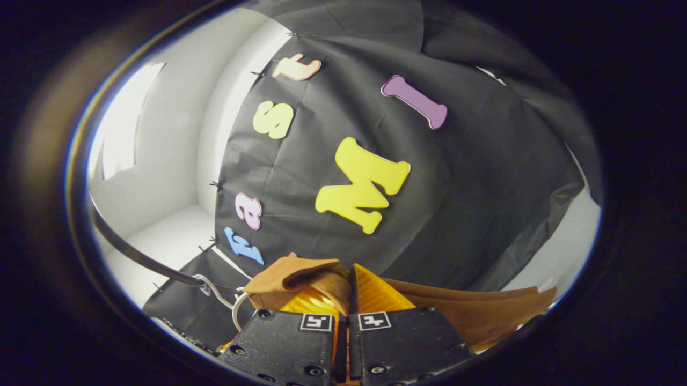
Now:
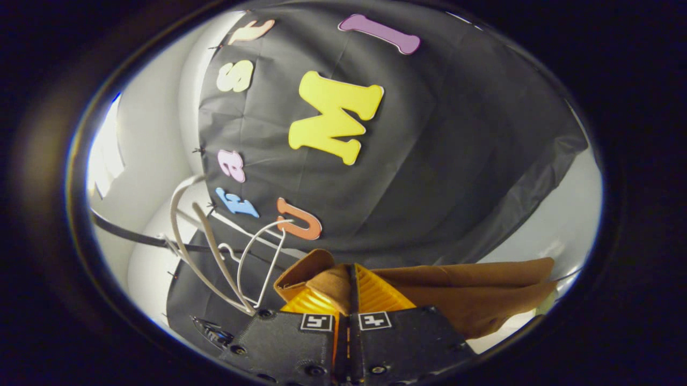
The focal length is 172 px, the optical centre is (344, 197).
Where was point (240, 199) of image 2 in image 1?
[248, 244]
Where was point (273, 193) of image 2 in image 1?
[286, 246]
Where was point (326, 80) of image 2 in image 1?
[362, 150]
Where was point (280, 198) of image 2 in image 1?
[292, 253]
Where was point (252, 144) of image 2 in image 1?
[276, 197]
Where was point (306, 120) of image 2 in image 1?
[336, 187]
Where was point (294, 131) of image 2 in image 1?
[323, 195]
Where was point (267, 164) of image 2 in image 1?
[286, 219]
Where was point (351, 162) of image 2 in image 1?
[370, 231]
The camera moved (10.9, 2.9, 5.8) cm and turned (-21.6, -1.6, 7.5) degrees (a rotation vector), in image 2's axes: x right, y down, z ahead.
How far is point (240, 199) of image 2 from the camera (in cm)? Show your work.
In image 1: (248, 244)
Lens distortion: too large to triangulate
Estimated depth ≈ 92.0 cm
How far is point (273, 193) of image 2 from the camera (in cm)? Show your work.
In image 1: (286, 246)
Lens distortion: too large to triangulate
Estimated depth ≈ 84.0 cm
